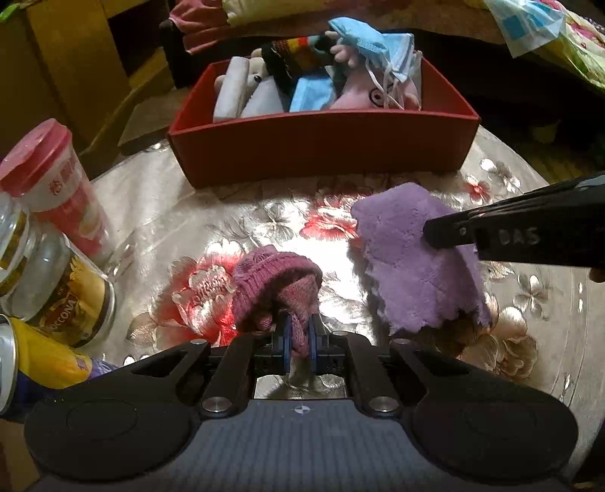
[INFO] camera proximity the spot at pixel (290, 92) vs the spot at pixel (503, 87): the spot at pixel (290, 92)
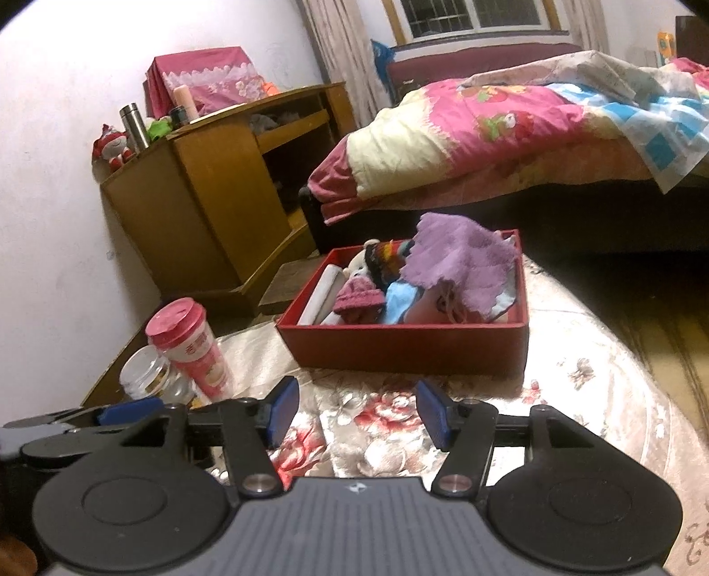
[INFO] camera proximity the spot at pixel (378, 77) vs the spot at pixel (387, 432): the spot at pixel (387, 432)
